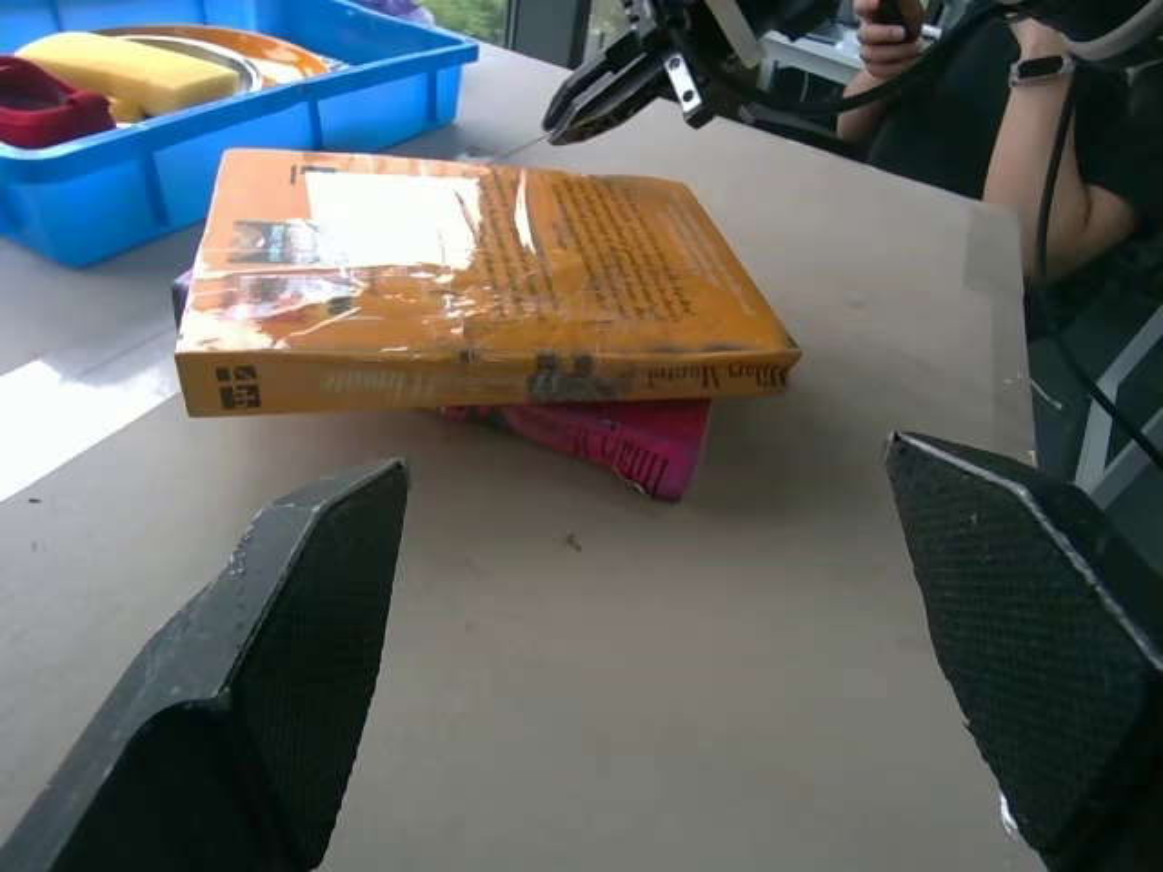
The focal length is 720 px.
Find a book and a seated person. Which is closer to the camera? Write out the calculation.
Book: pixel (473, 282), depth ≈ 25.2 cm
Seated person: pixel (1018, 89), depth ≈ 79.2 cm
Depths: 25.2 < 79.2
Answer: book
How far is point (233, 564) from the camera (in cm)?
6.8
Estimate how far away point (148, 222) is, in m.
0.33
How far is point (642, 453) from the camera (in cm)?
24.3
